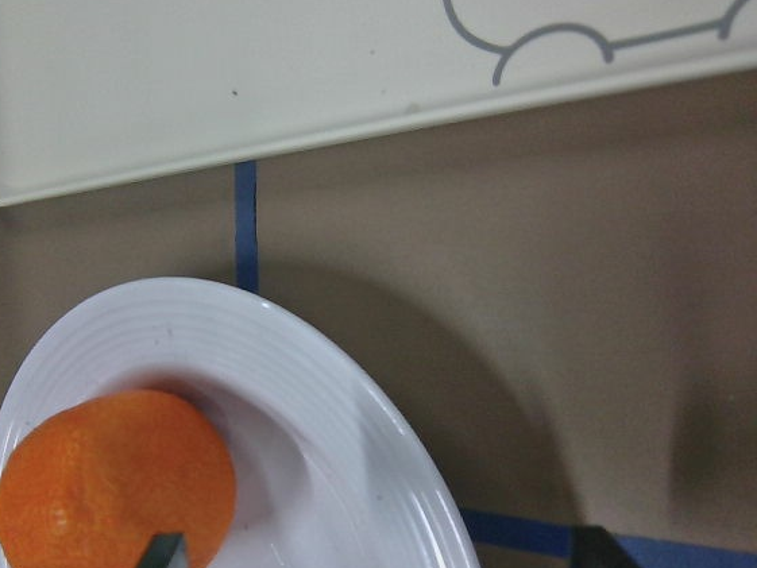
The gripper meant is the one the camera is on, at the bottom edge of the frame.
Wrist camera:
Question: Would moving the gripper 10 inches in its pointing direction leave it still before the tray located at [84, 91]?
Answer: No.

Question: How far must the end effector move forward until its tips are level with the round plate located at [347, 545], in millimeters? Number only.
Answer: 40

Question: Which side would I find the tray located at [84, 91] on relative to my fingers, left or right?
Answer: left

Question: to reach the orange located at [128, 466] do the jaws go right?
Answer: No.

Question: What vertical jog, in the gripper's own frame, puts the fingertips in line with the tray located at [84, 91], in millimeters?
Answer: up: 144

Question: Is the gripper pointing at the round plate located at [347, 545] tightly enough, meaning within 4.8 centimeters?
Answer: Yes.

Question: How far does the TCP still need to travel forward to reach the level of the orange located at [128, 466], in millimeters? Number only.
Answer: 26

